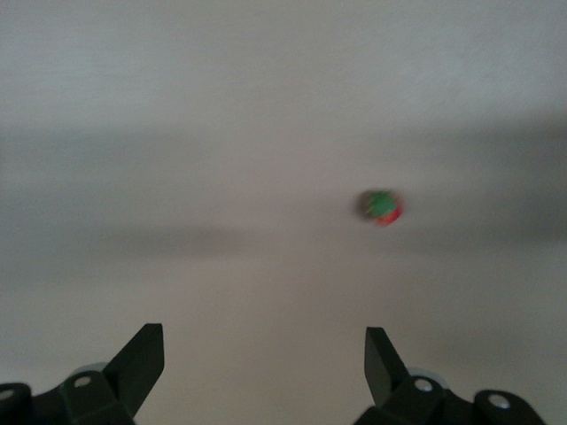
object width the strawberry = 1.8 inches.
